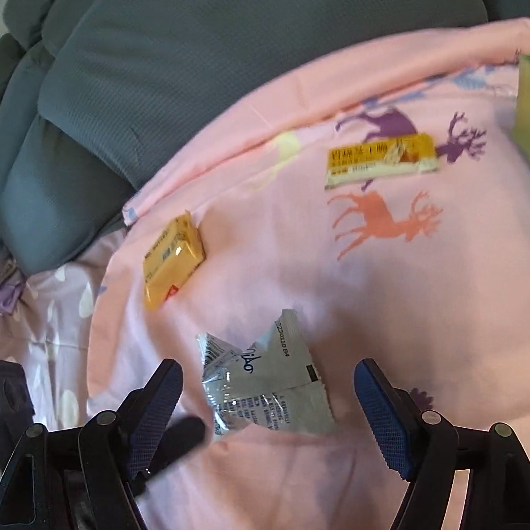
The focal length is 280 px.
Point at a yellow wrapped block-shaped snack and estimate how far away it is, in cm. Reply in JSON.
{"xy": [172, 260], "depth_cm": 25.1}
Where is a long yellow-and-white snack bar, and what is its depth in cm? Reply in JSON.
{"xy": [381, 160], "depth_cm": 17.5}
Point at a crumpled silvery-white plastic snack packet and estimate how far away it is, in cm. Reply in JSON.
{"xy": [268, 381], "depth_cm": 13.8}
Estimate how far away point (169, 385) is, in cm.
9.9
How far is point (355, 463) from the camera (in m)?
0.12
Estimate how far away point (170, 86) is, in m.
0.26
